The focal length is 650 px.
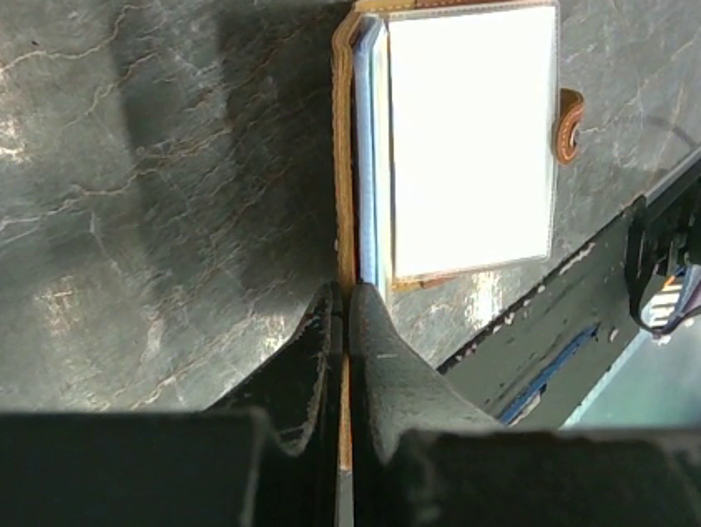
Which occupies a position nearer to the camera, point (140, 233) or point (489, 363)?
point (140, 233)

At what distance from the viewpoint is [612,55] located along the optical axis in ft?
1.092

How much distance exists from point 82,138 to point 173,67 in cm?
2.8

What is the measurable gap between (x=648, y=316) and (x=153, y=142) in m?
0.426

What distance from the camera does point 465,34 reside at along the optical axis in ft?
0.626

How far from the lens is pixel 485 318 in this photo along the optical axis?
307 millimetres

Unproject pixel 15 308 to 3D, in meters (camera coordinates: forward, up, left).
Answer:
(0.142, -0.010, 0.073)

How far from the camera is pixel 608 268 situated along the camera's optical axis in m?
0.407

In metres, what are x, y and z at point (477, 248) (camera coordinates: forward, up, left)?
(0.213, 0.005, -0.042)

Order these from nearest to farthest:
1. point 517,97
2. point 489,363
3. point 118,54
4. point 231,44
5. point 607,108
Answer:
point 118,54 → point 231,44 → point 517,97 → point 489,363 → point 607,108

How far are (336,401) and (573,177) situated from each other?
286 millimetres

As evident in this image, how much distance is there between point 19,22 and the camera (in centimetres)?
12.5

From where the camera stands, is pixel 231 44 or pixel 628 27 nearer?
pixel 231 44

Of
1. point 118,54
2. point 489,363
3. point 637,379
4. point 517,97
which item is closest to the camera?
point 118,54

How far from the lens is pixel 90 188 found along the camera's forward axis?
0.147m

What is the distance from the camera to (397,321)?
254 mm

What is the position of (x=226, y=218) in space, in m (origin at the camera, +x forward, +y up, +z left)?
(0.178, 0.012, 0.034)

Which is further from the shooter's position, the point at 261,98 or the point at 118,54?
the point at 261,98

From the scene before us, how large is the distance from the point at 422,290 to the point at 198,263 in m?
0.111

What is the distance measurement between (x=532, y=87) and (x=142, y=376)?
5.80 inches

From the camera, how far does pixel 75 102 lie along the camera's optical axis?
0.138m

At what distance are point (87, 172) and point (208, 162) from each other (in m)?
0.032

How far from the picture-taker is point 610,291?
41.9 cm
